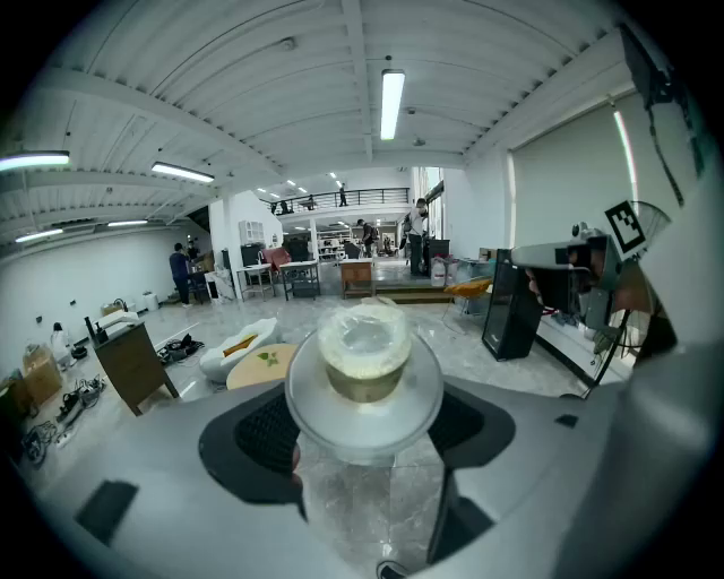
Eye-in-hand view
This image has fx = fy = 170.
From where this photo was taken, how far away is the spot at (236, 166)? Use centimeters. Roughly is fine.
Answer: About 258 centimeters.
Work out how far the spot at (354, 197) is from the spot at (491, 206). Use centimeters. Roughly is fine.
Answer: About 640 centimeters.
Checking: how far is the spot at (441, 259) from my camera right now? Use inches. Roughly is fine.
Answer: About 139 inches.
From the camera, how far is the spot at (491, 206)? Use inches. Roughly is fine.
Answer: About 95 inches.
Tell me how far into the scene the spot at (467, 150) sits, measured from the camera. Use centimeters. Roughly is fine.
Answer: About 254 centimeters.
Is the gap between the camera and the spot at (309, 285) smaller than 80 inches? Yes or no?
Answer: No.
